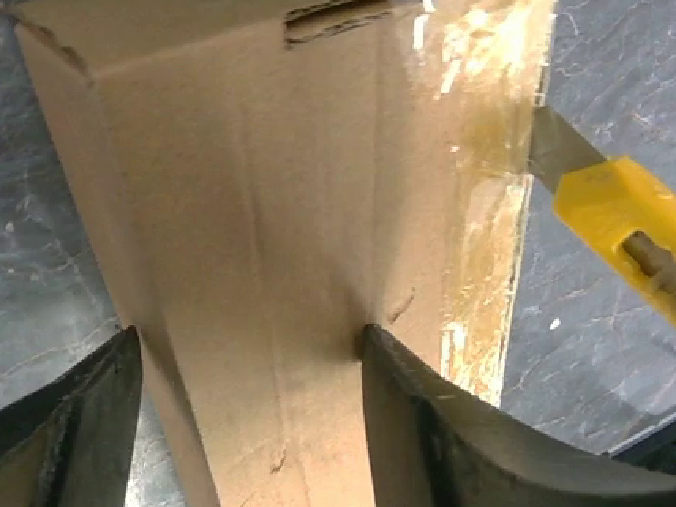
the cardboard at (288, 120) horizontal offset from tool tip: right 0.7cm
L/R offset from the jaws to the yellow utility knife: right 8.1cm
